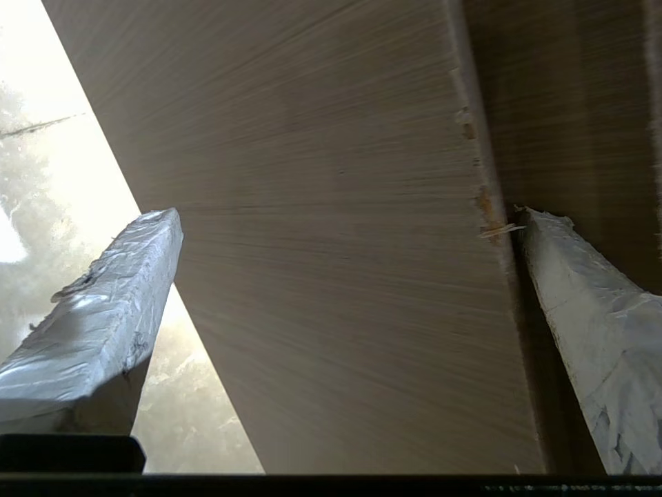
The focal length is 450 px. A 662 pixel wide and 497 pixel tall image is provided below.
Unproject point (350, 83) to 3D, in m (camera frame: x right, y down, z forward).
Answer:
(0.005, -0.045, 0.120)

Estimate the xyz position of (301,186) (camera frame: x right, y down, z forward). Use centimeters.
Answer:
(-1.0, -2.1, 15.2)

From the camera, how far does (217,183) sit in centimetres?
18.3

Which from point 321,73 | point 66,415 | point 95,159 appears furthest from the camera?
point 95,159

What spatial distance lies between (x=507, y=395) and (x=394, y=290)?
4.7 centimetres

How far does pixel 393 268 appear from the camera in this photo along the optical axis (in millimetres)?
141

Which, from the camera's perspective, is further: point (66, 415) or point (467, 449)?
point (467, 449)

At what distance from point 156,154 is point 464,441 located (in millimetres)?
178

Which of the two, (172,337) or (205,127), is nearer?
(205,127)

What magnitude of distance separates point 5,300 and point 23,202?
0.090 metres

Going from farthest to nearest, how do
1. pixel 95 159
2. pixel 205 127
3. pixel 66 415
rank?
pixel 95 159, pixel 205 127, pixel 66 415

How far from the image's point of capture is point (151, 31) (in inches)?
6.75

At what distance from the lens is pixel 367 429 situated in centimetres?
19.7

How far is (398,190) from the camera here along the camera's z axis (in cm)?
12.6

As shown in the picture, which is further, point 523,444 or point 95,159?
point 95,159

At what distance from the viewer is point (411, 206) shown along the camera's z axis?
12.6 cm

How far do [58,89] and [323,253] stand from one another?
38.3 cm

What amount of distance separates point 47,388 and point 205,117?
12.5 centimetres

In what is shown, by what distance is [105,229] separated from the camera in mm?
439

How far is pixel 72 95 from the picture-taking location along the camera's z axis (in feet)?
1.355

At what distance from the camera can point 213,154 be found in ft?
0.577

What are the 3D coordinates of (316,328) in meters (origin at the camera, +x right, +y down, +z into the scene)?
(-0.006, 0.034, 0.185)

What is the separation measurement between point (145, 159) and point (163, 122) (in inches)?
1.41
